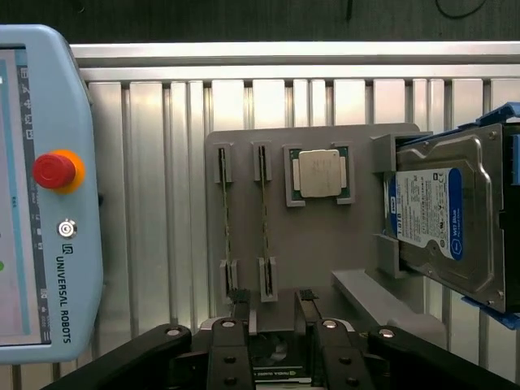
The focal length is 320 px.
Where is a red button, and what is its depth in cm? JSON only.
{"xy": [53, 170], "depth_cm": 25.3}
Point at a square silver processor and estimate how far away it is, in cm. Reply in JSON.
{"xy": [320, 166], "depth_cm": 29.5}
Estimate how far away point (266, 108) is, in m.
0.313
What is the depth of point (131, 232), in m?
0.317
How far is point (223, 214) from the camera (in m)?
0.309
